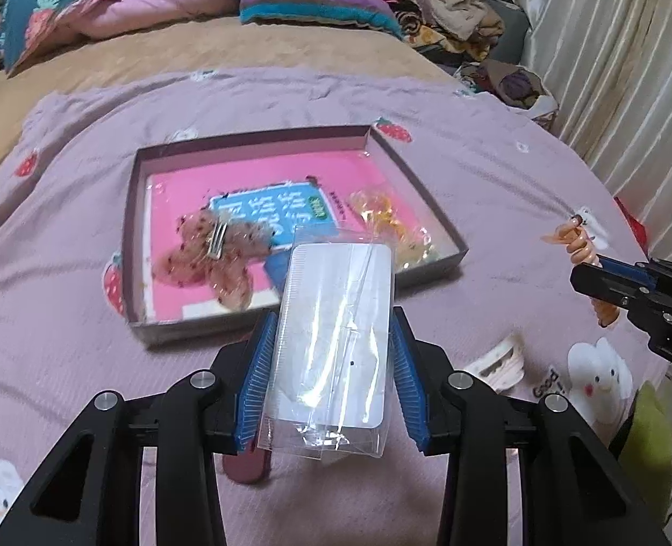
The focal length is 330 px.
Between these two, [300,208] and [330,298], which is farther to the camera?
[300,208]

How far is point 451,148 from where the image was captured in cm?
47.9

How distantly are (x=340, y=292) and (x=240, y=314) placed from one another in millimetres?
133

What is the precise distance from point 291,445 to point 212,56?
0.803m

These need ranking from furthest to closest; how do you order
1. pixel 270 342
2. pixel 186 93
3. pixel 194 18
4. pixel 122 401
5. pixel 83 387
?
1. pixel 194 18
2. pixel 186 93
3. pixel 83 387
4. pixel 270 342
5. pixel 122 401

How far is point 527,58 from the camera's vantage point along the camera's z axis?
1.406m

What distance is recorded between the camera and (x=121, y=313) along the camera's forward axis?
0.237 meters

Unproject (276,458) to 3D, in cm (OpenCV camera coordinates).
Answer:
(-3.9, 12.8, 19.9)

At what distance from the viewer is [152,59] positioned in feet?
1.922

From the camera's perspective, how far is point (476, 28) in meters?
1.274

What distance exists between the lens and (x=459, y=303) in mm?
305

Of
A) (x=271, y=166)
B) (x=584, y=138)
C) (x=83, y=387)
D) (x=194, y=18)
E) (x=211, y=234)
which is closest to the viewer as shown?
(x=83, y=387)

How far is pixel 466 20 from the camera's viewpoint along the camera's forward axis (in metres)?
1.250

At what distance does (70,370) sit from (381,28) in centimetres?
133.8

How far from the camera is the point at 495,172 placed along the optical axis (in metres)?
0.456

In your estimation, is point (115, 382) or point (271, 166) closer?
point (115, 382)

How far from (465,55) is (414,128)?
1473 millimetres

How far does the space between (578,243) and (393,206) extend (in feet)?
0.776

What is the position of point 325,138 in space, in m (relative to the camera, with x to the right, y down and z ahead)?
(-0.013, -0.173, 0.404)

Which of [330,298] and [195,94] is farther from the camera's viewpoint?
[195,94]

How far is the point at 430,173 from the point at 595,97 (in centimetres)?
142.9

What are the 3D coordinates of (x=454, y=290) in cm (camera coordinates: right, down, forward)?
(11.7, 1.9, 31.4)

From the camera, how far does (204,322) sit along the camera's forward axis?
221 millimetres
